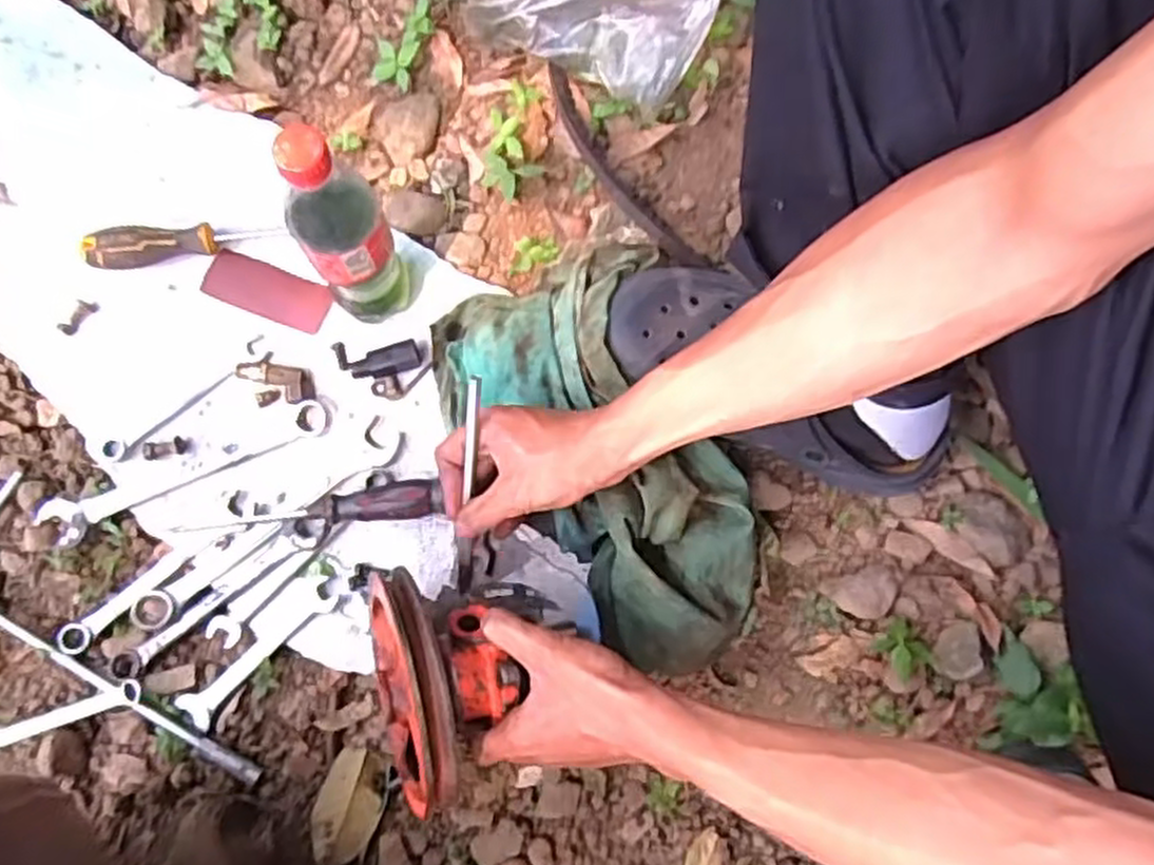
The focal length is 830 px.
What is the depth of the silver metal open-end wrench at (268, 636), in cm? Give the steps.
Edge pixels: (188, 715), (331, 575)
Actual span across the view: about 14.3 cm
Span in pixels = sqrt((331 - 188)^2 + (715 - 575)^2) = 200 px
Depth = focal length * actual span / span in pixels = 830 * 14.3 / 200 = 59.3 cm
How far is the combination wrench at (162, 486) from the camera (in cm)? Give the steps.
Edge pixels: (35, 524), (331, 412)
Actual span across the view: about 23.5 cm
Span in pixels = sqrt((331 - 35)^2 + (524 - 412)^2) = 316 px
Depth = focal length * actual span / span in pixels = 830 * 23.5 / 316 = 61.7 cm
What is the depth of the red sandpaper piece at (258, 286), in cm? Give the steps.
Edge pixels: (208, 268), (326, 315)
Actual span across the view: about 10.1 cm
Span in pixels = sqrt((326 - 208)^2 + (315 - 268)^2) = 127 px
Depth = focal length * actual span / span in pixels = 830 * 10.1 / 127 = 66.0 cm
